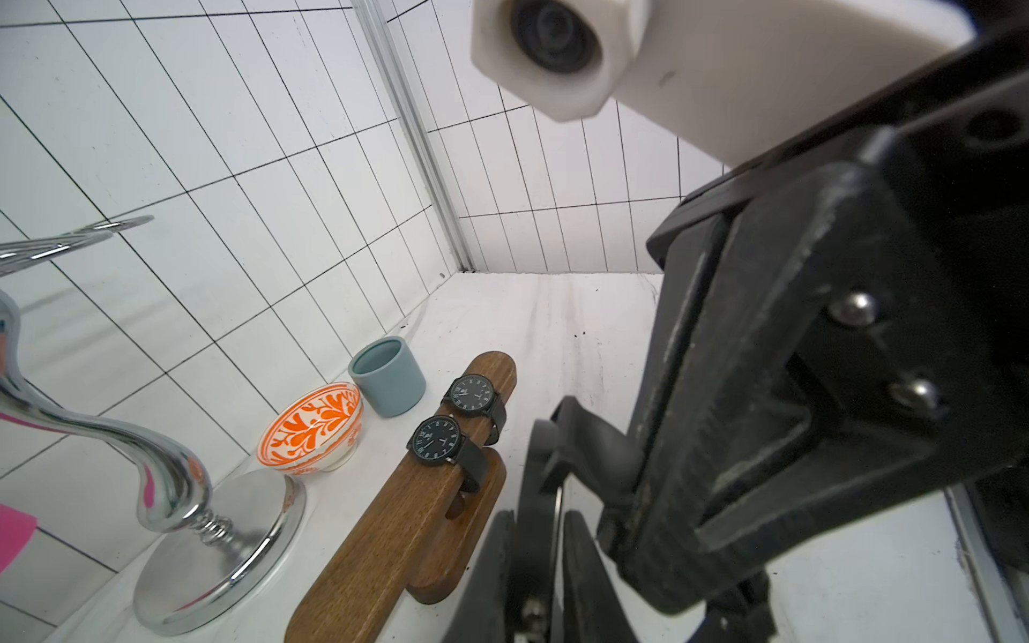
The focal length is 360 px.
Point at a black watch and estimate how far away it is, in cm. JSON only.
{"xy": [473, 396], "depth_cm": 31.3}
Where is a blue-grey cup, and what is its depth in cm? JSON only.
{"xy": [383, 369], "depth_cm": 43.2}
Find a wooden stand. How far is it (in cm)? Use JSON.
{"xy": [402, 534], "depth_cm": 23.9}
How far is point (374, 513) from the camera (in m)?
0.251
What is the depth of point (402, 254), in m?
0.725
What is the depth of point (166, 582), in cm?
32.4
